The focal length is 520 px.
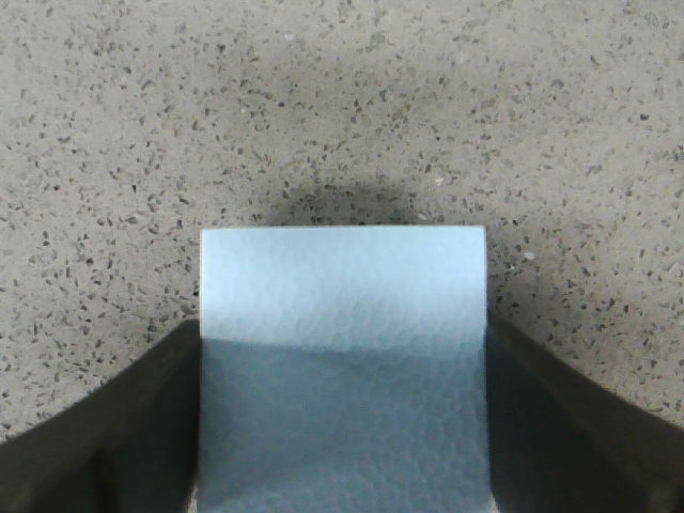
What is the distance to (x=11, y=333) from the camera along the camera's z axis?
165 millimetres

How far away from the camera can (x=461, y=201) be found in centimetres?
17.4

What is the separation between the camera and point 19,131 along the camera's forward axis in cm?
17.3

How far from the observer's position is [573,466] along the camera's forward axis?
7.6 cm

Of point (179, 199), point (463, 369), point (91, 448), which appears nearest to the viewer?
point (91, 448)

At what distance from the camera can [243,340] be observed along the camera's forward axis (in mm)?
106

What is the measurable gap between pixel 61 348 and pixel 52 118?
2.94 inches

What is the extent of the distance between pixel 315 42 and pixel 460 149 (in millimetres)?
61

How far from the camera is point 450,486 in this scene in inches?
4.11

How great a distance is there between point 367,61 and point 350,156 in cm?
3.4

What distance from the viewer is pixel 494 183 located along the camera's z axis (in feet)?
0.576

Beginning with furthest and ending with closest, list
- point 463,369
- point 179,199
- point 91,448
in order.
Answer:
1. point 179,199
2. point 463,369
3. point 91,448

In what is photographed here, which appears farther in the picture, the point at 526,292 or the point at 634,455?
the point at 526,292

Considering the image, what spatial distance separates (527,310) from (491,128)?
62 mm

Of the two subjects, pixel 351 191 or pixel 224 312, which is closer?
pixel 224 312

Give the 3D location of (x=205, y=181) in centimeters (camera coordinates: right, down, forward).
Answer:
(-4.5, -1.7, 17.3)

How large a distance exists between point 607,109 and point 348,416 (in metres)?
0.140

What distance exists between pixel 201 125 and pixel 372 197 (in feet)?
0.202

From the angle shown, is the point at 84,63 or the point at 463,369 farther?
the point at 84,63

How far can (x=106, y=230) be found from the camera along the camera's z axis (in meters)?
0.170

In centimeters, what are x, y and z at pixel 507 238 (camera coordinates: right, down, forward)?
(5.4, 0.2, 17.3)

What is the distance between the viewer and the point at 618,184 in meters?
0.177

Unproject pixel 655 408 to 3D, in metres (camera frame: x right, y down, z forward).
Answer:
(0.100, 0.056, 0.169)
